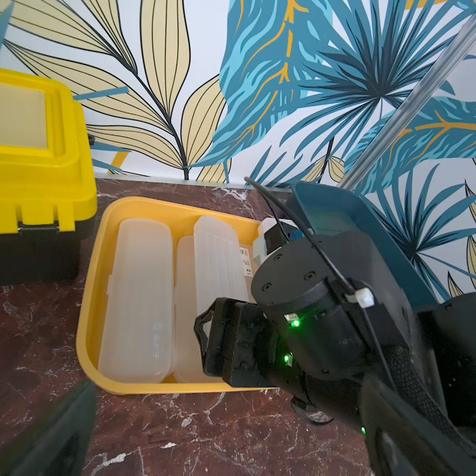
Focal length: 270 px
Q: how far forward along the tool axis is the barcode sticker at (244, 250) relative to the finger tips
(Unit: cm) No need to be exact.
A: Approx. 35 centimetres
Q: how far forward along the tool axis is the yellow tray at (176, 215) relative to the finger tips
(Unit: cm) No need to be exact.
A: Approx. 33 centimetres
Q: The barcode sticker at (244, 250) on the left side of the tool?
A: No
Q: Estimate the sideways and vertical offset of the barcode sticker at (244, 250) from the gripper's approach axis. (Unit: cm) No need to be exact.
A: Right 3 centimetres, then down 14 centimetres
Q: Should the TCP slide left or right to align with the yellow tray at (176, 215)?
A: Left
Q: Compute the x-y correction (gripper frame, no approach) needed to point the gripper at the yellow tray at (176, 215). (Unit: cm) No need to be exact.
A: Left 8 centimetres, then down 7 centimetres
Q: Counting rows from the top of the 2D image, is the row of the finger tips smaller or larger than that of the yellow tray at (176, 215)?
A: Larger
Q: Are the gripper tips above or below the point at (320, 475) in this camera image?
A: Above
